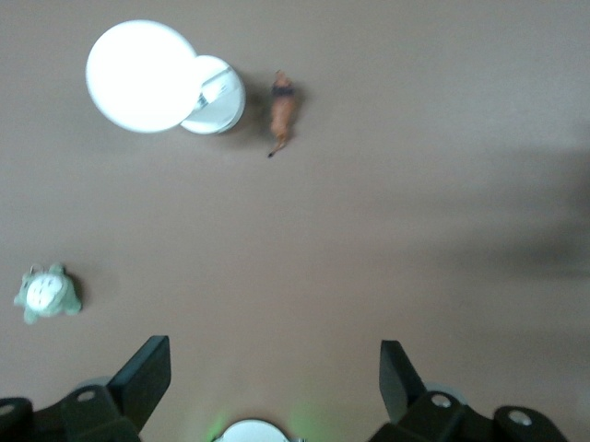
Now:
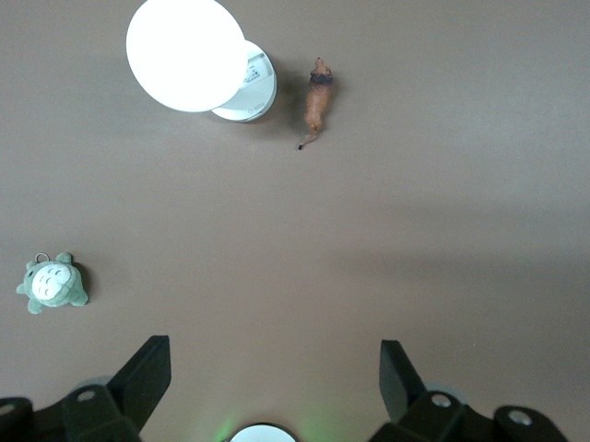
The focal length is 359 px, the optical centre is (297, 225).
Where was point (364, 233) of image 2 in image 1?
[336, 233]
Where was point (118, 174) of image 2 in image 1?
[102, 188]
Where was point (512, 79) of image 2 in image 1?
[468, 80]
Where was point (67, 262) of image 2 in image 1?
[60, 272]
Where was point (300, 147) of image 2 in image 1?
[270, 155]
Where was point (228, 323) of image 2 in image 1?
[213, 324]
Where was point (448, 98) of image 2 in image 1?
[408, 101]
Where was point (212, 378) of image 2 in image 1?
[201, 378]
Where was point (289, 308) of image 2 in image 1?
[270, 307]
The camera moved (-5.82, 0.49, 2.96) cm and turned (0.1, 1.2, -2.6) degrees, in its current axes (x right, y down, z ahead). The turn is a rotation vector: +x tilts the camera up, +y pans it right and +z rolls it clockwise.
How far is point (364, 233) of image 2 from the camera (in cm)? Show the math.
In image 1: (336, 233)
Lens distortion: small
Corrected for the turn = (336, 233) rotated by (-0.1, -1.2, 2.6) degrees = (328, 235)
Shift in x = 328 - 364 = -36 px
Pixels from centre = 328 - 297 = 31 px
Depth = (focal length * move right - pixels from centre * move ahead) / shift = (359 * (-5.82) - 31 * 2.96) / (-36) = (-2089.38 - 91.76) / (-36) = -2181.14 / (-36) = 60.6 cm
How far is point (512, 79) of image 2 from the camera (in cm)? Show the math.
In image 1: (468, 80)
Lens distortion: small
Corrected for the turn = (468, 80) rotated by (-0.1, -1.2, 2.6) degrees = (465, 90)
Shift in x = 465 - 512 = -47 px
Pixels from centre = 465 - 297 = 168 px
Depth = (focal length * move right - pixels from centre * move ahead) / shift = (359 * (-5.82) - 168 * 2.96) / (-47) = (-2089.38 - 497.28) / (-47) = -2586.66 / (-47) = 55.0 cm
